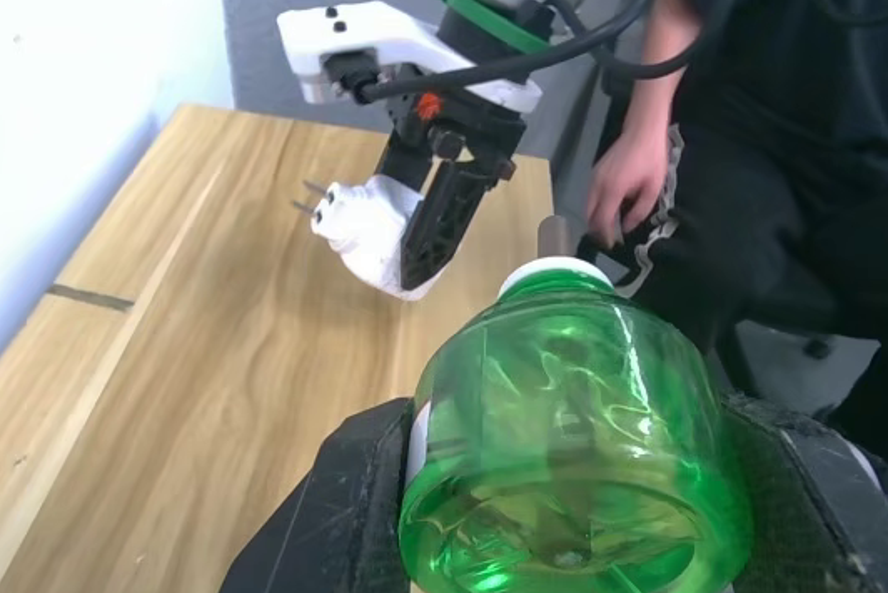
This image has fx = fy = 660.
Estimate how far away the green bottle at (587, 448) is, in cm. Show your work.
Real span ≈ 3.9 cm
Edge pixels: (413, 427), (734, 467)
Span in the image = √((734 − 413)² + (467 − 427)²) = 323 px
Depth = focal length × real span ÷ span in the image = 660 × 3.9 ÷ 323 = 8.0 cm
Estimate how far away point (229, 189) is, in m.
0.452
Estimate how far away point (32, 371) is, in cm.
33.6
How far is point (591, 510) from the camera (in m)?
0.075
